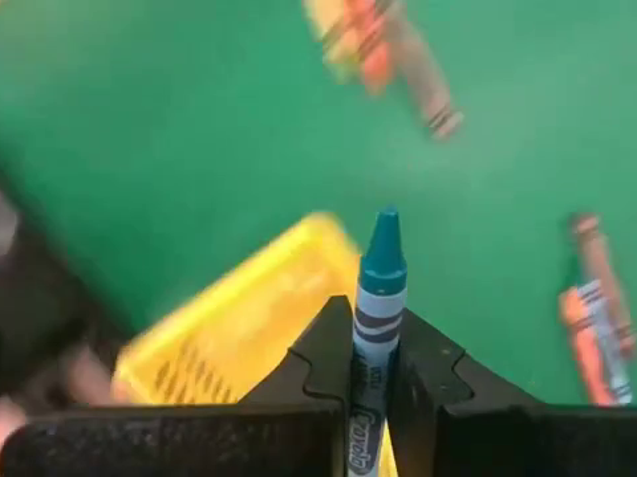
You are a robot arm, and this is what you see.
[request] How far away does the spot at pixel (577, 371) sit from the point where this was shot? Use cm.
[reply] around 24.5 cm
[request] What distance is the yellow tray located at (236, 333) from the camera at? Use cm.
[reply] around 23.9 cm
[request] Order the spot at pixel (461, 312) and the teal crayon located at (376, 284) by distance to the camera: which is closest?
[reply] the teal crayon located at (376, 284)
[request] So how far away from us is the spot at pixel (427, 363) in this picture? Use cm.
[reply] around 7.0 cm
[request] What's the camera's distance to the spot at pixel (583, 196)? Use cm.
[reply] around 22.6 cm
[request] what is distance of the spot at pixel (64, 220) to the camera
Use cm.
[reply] around 23.4 cm
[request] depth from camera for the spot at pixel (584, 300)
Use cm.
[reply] around 23.2 cm
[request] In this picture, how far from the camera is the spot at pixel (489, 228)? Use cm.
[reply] around 23.0 cm
